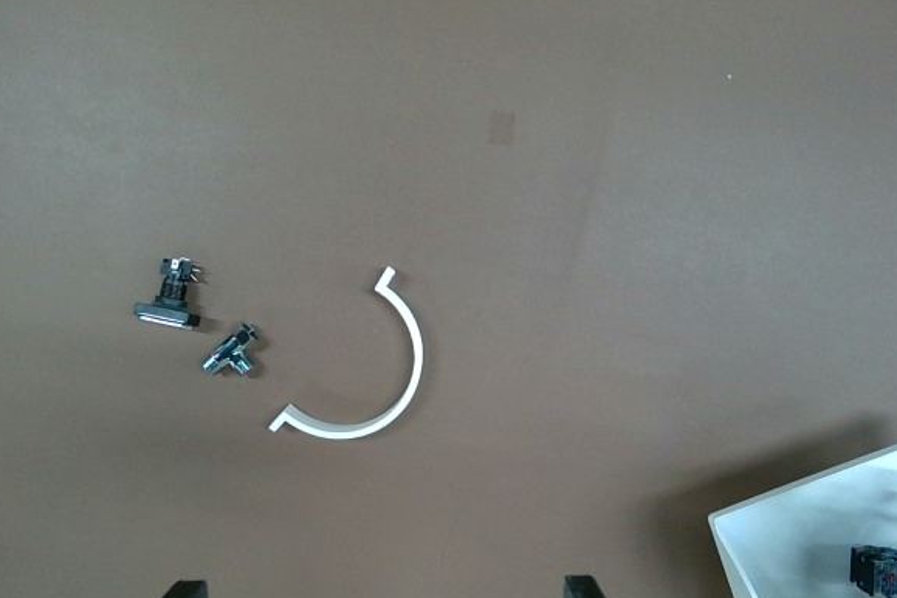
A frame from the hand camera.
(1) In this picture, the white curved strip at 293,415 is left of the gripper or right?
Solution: left
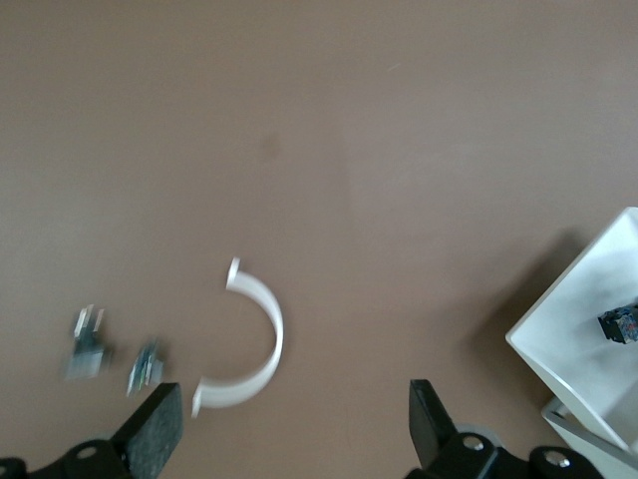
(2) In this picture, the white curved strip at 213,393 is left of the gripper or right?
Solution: left
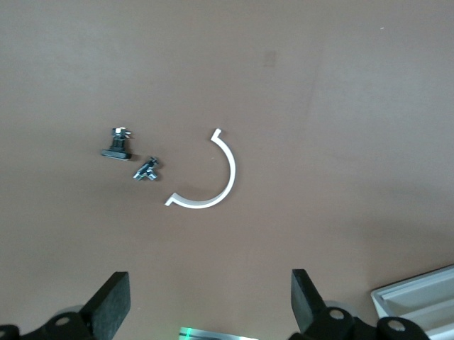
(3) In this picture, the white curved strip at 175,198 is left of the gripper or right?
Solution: left
